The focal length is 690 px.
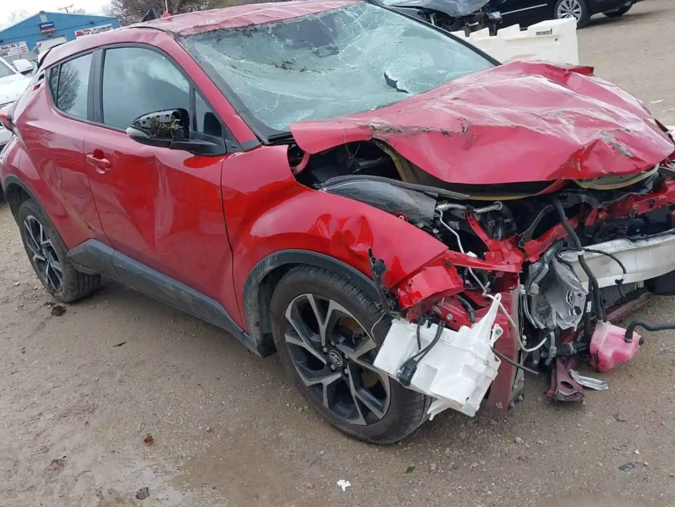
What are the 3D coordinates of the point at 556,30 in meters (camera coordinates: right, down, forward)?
(2.44, -2.49, 7.64)

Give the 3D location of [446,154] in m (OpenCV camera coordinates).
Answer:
(0.44, -0.40, 2.80)

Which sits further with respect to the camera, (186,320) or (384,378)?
(186,320)

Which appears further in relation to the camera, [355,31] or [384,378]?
[355,31]

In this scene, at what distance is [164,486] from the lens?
119 inches

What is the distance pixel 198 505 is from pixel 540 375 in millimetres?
1623

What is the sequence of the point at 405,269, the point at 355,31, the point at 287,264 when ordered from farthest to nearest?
the point at 355,31 → the point at 287,264 → the point at 405,269

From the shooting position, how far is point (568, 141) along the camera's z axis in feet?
9.12

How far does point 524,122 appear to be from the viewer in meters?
2.91

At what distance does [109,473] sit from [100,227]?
151 centimetres

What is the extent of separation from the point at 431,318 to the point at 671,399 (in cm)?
121

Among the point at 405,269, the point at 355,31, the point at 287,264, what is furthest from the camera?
the point at 355,31

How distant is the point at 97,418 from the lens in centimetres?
363

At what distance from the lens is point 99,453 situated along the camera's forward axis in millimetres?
3336

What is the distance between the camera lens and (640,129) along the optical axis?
3036mm

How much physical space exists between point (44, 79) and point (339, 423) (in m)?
3.18

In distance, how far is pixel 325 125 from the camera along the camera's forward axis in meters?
2.94

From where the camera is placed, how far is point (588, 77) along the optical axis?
3678 millimetres

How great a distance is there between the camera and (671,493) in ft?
8.31

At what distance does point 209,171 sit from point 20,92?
6.04 metres

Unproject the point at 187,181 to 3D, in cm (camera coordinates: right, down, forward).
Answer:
(-71, -35, 326)

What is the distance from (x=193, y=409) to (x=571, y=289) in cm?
196

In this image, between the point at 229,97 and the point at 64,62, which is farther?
the point at 64,62
